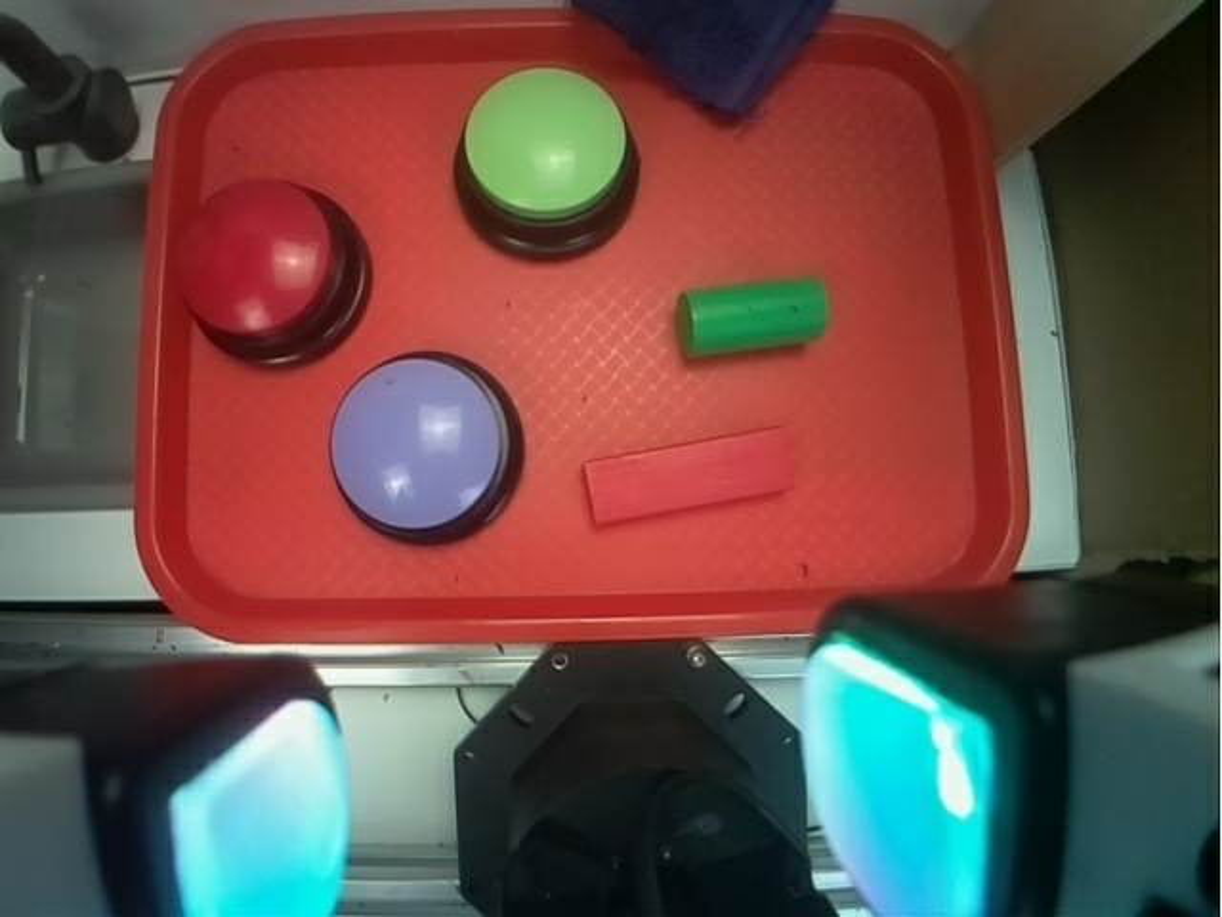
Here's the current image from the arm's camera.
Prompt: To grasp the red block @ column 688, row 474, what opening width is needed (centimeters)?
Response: roughly 2.9 cm

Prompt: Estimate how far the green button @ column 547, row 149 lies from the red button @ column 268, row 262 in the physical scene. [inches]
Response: They're about 5.0 in apart.

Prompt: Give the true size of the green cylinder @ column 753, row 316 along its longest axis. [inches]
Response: Maybe 2.5 in.

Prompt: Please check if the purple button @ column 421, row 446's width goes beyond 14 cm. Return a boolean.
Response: False

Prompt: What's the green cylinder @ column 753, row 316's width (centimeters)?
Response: Roughly 2.9 cm.

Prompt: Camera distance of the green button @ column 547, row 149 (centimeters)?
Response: Depth: 26.3 cm.

